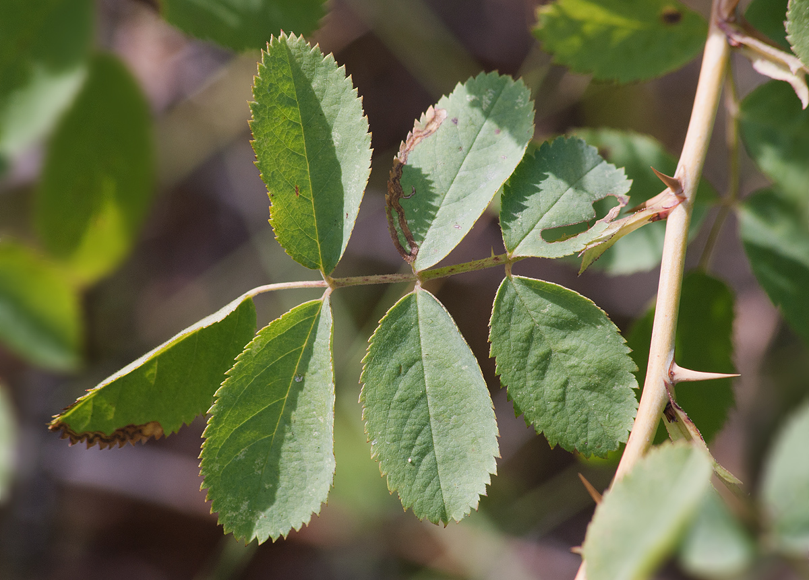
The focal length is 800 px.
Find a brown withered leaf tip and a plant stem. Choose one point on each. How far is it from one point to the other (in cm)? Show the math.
Brown withered leaf tip: at (110, 438), depth ~ 7.9 cm
Plant stem: at (389, 278), depth ~ 7.9 cm
Offset across the image ~ 3.2 cm
Depth offset = 7.9 - 7.9 = 0.0 cm
Straight-line distance = sqrt(offset across the image**2 + depth offset**2) = sqrt(3.2**2 + 0.0**2) = 3.2 cm
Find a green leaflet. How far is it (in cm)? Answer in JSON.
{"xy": [275, 428], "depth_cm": 7.6}
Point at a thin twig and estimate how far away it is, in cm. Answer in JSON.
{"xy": [731, 169], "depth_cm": 9.6}
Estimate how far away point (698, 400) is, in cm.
9.3
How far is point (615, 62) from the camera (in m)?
0.094
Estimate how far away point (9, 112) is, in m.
0.109
